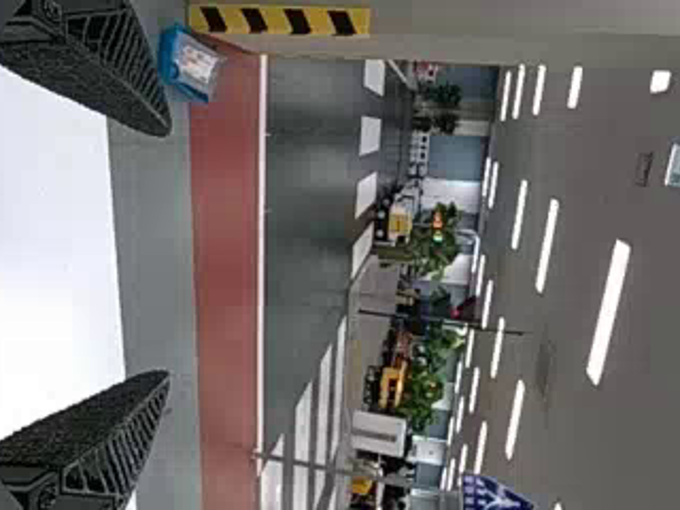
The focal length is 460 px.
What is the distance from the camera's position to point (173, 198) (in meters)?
2.079

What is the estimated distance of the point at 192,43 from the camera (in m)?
1.892

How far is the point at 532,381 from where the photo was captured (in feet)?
20.292

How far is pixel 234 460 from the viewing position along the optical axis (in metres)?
3.200

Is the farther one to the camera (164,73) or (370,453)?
(370,453)

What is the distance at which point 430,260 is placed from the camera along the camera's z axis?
921.6 centimetres

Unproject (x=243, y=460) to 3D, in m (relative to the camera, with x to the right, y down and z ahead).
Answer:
(-0.699, 1.489, 3.354)

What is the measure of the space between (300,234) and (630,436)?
3016 mm

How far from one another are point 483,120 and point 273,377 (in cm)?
1252.0

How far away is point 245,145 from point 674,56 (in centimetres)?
220.0

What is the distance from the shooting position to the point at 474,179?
1466.2cm

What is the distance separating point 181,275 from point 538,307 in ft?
17.863

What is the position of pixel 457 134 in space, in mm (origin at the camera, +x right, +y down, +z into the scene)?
(3743, -3807, 14449)

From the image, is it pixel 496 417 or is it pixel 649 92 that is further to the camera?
pixel 496 417

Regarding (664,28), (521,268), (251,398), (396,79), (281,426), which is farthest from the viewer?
(396,79)

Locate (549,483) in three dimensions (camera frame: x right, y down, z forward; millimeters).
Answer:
(2304, 2516, 4969)

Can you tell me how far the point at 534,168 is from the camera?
7553 mm

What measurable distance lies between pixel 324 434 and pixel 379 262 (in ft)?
12.466

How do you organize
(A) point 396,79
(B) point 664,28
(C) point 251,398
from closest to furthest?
(B) point 664,28, (C) point 251,398, (A) point 396,79

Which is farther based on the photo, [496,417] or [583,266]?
[496,417]

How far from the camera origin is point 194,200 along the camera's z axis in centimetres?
228.0

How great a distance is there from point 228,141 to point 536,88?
7400mm

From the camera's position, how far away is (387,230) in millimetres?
9083
